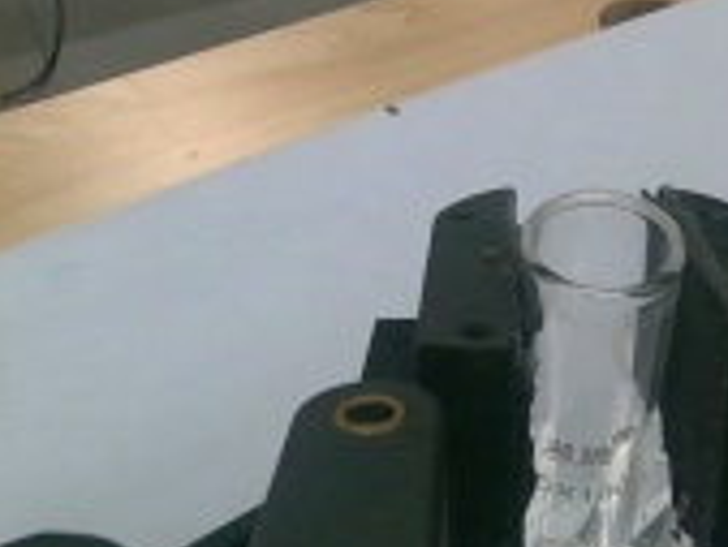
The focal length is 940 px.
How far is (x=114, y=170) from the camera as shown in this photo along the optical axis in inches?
13.91

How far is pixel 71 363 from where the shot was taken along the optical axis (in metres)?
0.26

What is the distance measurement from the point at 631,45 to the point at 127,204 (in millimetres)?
201

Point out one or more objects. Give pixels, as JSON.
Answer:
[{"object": "clear glass test tube", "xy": [600, 368]}]

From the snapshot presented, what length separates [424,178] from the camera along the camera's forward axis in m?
0.31

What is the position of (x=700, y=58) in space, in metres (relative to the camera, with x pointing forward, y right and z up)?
(0.355, 0.133, 0.085)

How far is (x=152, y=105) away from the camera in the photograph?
1.248ft

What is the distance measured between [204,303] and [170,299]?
1.0cm

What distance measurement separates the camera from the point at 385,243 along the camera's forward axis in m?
0.29

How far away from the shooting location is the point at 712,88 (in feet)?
1.12

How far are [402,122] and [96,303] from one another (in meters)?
0.12

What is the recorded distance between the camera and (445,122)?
0.33 metres

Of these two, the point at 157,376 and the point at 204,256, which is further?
the point at 204,256

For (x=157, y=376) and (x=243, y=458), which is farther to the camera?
(x=157, y=376)

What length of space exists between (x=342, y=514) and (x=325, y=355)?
0.640 ft

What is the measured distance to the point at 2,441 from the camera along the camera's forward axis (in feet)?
0.80

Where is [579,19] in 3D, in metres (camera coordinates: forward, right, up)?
(0.418, 0.099, 0.117)
